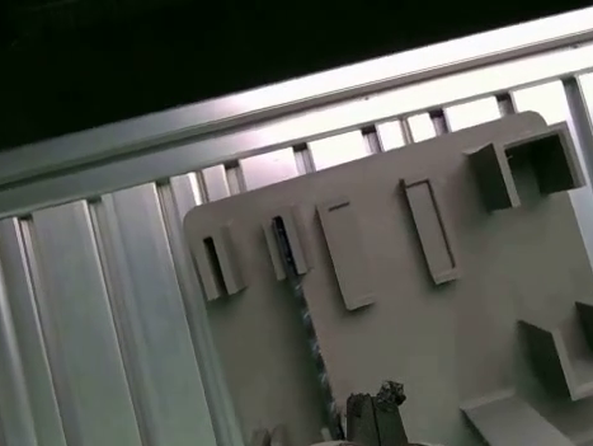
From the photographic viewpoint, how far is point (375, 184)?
27.1 cm

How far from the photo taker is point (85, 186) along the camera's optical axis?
287 millimetres

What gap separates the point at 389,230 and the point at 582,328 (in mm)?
117

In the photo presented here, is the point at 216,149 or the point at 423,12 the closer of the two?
the point at 216,149

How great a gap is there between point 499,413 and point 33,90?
1.069m

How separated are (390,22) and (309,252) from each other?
2.712ft

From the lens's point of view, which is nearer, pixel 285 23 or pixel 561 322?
pixel 561 322

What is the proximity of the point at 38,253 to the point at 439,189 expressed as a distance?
0.222 m

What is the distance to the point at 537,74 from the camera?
0.273 m

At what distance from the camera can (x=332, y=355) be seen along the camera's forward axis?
273 mm

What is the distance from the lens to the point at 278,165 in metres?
0.280

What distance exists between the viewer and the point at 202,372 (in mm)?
282

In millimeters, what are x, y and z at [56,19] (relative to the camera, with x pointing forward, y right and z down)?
(1034, -486, -413)

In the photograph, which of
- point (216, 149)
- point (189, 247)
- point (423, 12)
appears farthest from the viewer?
point (423, 12)

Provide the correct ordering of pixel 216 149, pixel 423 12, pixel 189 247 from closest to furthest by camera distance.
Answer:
1. pixel 189 247
2. pixel 216 149
3. pixel 423 12

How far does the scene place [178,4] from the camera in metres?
1.018

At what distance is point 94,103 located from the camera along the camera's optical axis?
3.311 feet

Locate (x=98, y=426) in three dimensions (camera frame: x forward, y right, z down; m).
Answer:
(0.286, -0.107, 0.111)

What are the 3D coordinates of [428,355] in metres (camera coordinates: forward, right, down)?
(0.269, 0.071, 0.071)

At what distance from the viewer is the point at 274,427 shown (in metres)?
0.273

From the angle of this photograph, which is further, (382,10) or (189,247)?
(382,10)

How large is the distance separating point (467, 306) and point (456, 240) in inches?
1.42

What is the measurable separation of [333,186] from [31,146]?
0.557 ft
